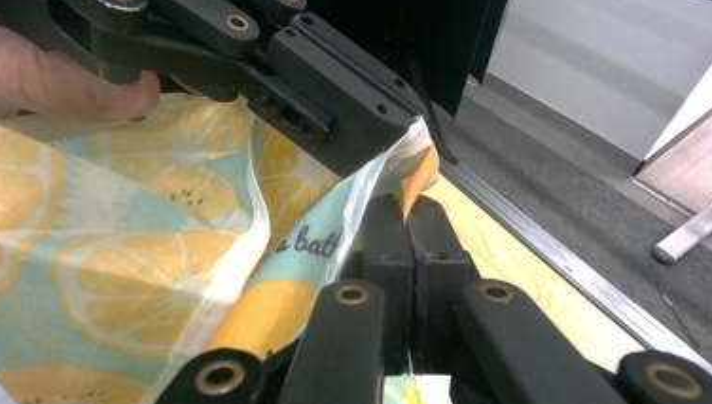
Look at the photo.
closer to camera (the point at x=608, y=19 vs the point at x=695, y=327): The point at x=695, y=327
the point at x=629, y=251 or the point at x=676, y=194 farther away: The point at x=676, y=194
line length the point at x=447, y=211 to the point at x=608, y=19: 127 cm
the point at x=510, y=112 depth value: 177 cm
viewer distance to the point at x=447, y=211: 55 cm
